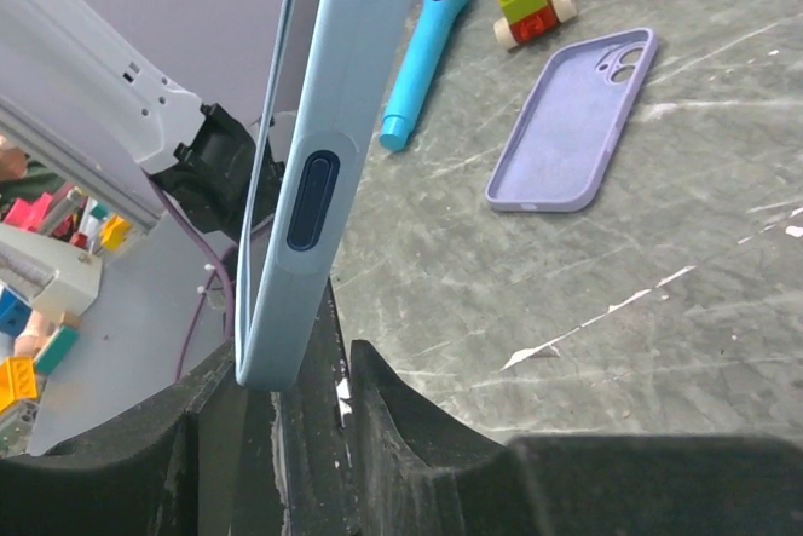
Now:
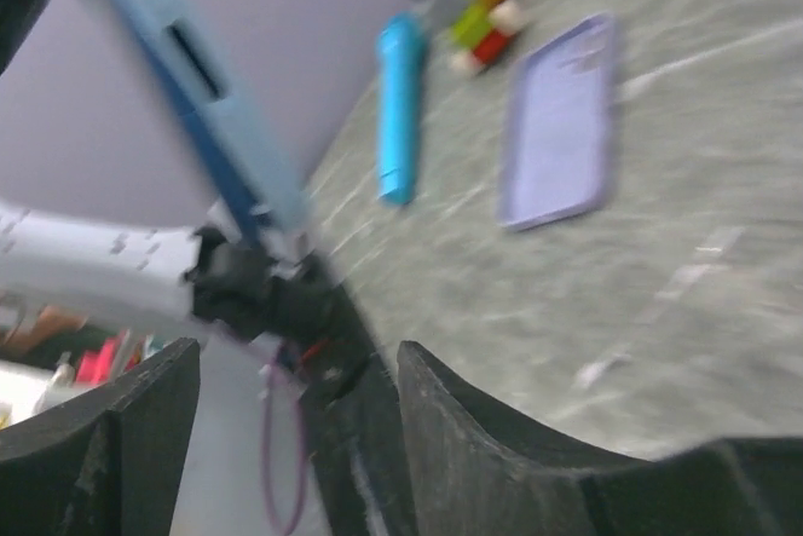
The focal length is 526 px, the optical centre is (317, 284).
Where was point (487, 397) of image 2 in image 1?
on the gripper
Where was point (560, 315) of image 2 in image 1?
[510, 297]
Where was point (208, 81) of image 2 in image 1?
moved
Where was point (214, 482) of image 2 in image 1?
[126, 358]
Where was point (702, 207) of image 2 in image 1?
[669, 240]
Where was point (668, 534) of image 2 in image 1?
on the gripper
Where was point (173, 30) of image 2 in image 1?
moved
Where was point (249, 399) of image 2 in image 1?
[184, 291]
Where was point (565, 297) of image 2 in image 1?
[520, 282]
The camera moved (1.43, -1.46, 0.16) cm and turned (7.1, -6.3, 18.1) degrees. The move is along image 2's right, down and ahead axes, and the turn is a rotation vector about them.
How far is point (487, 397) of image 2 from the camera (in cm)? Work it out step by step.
Match in image 1: it moves with the camera, so can't triangulate
Depth ≈ 10.0 cm
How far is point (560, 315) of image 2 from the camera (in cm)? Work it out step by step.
Match in image 1: (510, 297)
Lens distortion: small
Corrected for the turn = (510, 297) rotated by (-7.1, 6.3, -18.1) degrees = (583, 290)
Shift in y = 290 - 315 = -25 px
Pixels from centre = 290 - 284 = 6 px
Depth = (focal length × move down - pixels from centre × move ahead) / shift = (526 × (-1.46) - 6 × 0.16) / (-25) = (-767.96 - 0.96) / (-25) = -768.92 / (-25) = 30.8 cm
